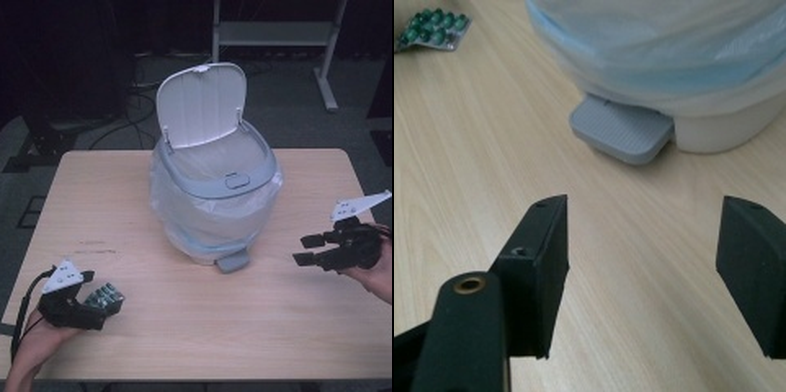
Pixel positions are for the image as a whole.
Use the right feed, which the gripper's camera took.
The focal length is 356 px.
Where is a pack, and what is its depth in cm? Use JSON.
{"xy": [431, 31], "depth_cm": 37.0}
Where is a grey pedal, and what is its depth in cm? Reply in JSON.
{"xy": [619, 128], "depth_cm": 23.1}
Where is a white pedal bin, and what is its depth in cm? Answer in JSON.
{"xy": [704, 66], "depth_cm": 16.4}
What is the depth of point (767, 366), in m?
0.175
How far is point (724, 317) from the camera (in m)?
0.190
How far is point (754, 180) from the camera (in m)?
0.229
